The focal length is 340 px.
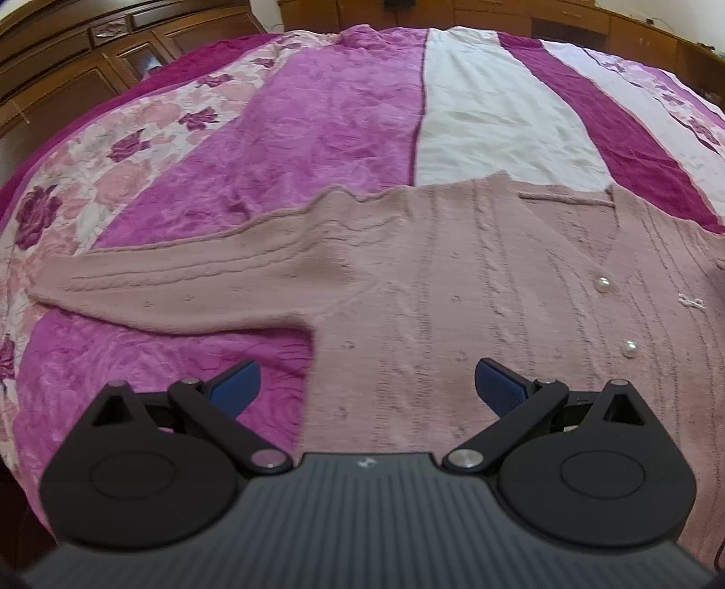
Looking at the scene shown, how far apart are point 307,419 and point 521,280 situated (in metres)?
0.195

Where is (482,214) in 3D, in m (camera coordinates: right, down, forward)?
(0.116, -0.066, 0.322)

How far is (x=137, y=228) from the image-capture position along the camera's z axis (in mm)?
367

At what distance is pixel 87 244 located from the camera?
34.5 cm

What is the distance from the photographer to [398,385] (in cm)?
20.1

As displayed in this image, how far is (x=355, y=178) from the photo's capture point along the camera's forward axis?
1.294 ft

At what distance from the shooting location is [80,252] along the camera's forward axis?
33.6 centimetres

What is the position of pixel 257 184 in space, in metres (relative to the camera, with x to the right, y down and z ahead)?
(-0.137, -0.119, 0.394)

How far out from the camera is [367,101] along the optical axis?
22.08 inches

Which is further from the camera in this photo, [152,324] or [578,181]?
[578,181]

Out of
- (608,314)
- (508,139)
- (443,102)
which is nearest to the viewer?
(608,314)

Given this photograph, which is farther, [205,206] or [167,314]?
[205,206]

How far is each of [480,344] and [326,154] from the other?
337mm

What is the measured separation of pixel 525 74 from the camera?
64.4cm

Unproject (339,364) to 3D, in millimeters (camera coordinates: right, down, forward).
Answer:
(-18, 54, 210)

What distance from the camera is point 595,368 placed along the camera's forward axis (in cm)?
18.9

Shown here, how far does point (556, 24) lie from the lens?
1.501 metres

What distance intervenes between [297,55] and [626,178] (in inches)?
34.34

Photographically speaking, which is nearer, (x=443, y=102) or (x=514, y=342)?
(x=514, y=342)

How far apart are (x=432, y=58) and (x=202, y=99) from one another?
1.993 ft

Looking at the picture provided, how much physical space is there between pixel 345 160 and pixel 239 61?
2.541 feet

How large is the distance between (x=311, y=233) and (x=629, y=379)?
0.938 feet

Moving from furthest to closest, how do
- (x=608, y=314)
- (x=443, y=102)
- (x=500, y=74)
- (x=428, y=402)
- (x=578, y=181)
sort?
(x=500, y=74)
(x=443, y=102)
(x=578, y=181)
(x=608, y=314)
(x=428, y=402)
